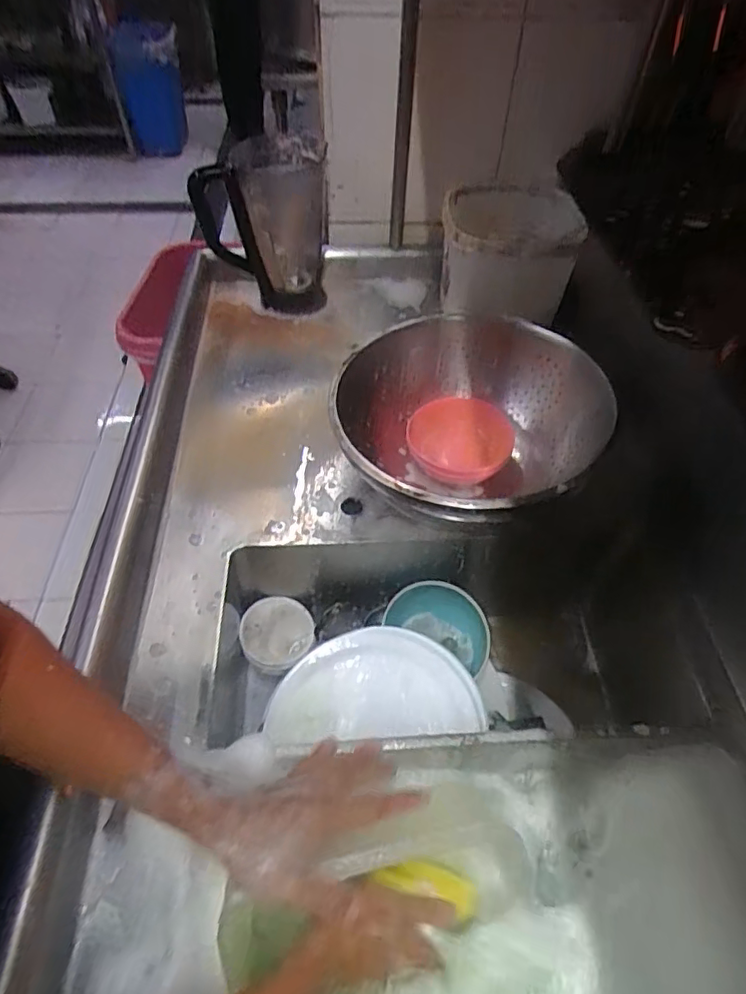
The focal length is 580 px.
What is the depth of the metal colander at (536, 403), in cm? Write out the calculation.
Endpoints: (331, 412), (617, 412)
Physical size ~ 36.0 cm
Apparent size = 617 - 331 = 286 px
Depth = focal length * physical size / apparent size = 580 * 36.0 / 286 = 73.0 cm
